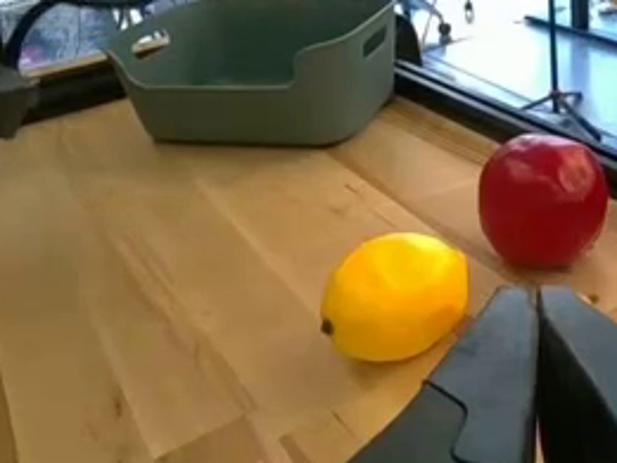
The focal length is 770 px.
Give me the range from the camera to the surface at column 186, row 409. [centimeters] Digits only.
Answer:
34.5
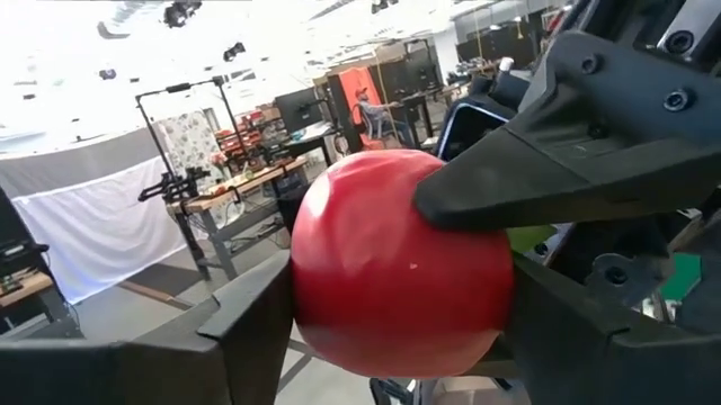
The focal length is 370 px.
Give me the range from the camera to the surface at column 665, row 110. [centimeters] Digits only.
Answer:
9.4
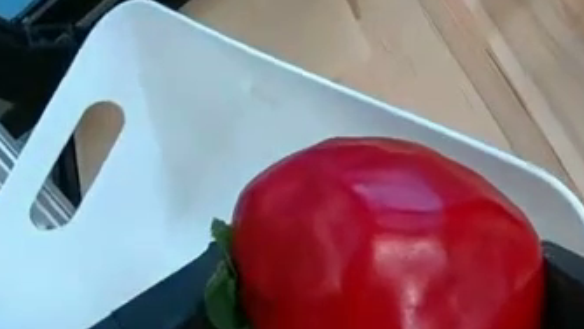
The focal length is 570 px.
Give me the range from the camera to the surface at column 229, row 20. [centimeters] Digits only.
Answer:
30.4
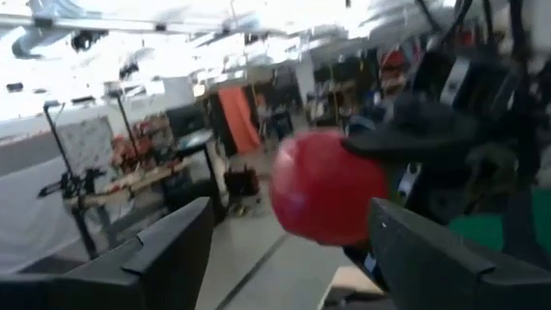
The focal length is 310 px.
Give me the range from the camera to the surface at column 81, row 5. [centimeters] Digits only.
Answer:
361.9
